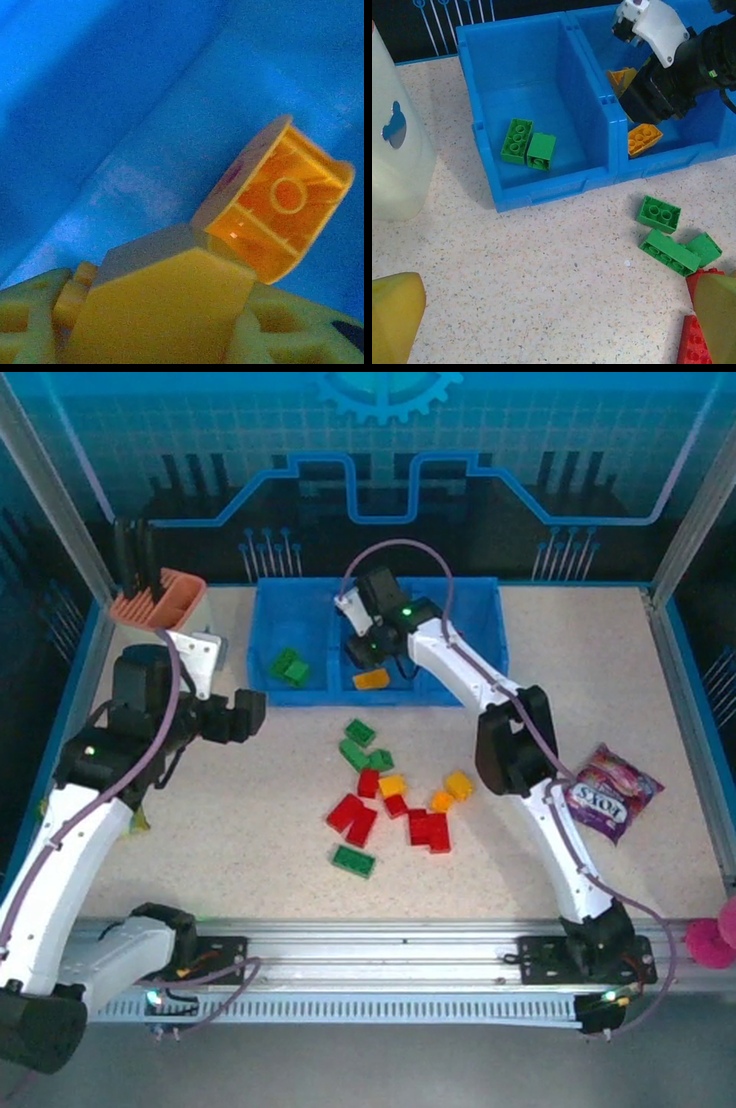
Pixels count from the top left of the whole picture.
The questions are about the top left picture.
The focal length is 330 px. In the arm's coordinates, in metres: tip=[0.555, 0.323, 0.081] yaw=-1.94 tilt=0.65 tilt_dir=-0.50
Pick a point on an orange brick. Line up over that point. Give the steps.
Orange brick: at (277, 202)
Spot straight below the gripper: (138, 287)
Gap right in the image ≈ 0.053 m
Gap up in the image ≈ 0.025 m
Image right, in the arm's axes = (cos(yaw), sin(yaw)) = (cos(-1.94), sin(-1.94)) = (-0.361, -0.933)
Image up, in the arm's axes = (-sin(yaw), cos(yaw)) = (0.933, -0.361)
Move = gap right · image right + gap up · image up = 0.053 · (-0.361, -0.933) + 0.025 · (0.933, -0.361) = (0.004, -0.058) m
Target = tip + move = (0.555, 0.323) + (0.004, -0.058) = (0.559, 0.265) m
Length of the move = √(0.004² + (-0.058)²) = 0.058 m
Lined up before moving (within 0.02 m)? 0.058 ≥ 0.02, so no
